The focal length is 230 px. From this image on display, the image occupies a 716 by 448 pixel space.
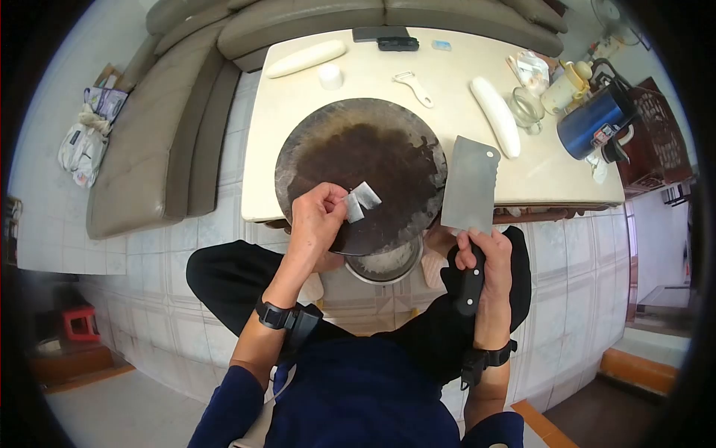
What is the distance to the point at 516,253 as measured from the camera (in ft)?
1.237

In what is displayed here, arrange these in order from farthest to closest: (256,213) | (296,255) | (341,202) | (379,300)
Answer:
(379,300) → (256,213) → (341,202) → (296,255)

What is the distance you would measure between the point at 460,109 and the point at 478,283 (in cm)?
38.8

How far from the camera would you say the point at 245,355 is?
287 millimetres

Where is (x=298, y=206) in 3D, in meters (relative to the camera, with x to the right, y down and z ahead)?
(-0.079, -0.040, 0.305)

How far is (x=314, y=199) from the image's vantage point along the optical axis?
302 millimetres

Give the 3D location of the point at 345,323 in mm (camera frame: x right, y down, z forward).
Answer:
(-42, 342, 860)

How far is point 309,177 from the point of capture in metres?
0.394

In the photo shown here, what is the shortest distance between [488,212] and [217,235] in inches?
42.59

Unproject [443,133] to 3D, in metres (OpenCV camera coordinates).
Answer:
(0.182, -0.214, 0.420)

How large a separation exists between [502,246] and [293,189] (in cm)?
34.9

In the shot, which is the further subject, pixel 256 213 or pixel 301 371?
pixel 256 213

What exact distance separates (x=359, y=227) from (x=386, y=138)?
0.172 m

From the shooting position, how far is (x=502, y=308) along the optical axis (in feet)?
0.830

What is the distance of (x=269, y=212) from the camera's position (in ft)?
1.439

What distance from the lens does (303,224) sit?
11.84 inches

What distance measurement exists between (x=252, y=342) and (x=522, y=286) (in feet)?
1.599

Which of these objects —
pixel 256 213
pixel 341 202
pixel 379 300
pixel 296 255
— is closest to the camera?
pixel 296 255

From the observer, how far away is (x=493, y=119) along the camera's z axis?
389 mm

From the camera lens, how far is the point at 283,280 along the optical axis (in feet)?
0.977

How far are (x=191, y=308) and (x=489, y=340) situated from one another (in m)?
1.289

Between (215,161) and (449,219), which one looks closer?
(449,219)
